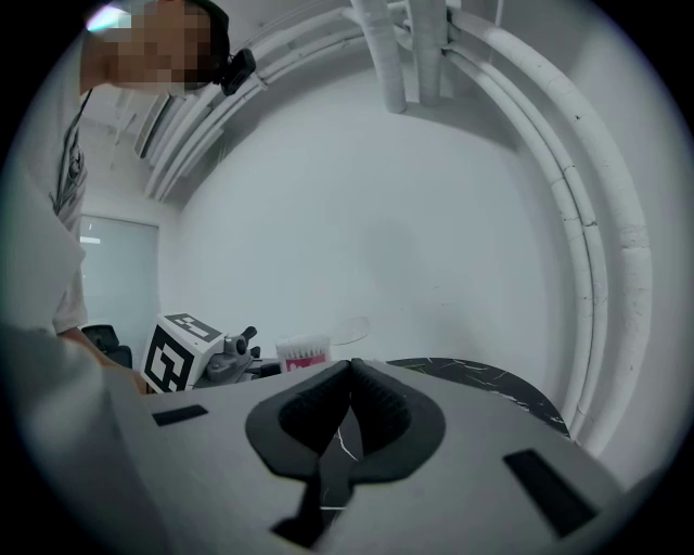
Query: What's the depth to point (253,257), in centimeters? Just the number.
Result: 102.7
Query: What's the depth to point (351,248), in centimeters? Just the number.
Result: 78.8
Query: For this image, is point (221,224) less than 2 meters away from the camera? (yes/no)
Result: yes
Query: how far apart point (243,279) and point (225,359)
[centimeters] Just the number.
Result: 112.8
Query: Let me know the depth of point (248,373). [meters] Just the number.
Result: 0.156
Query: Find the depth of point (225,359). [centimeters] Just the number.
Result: 13.5
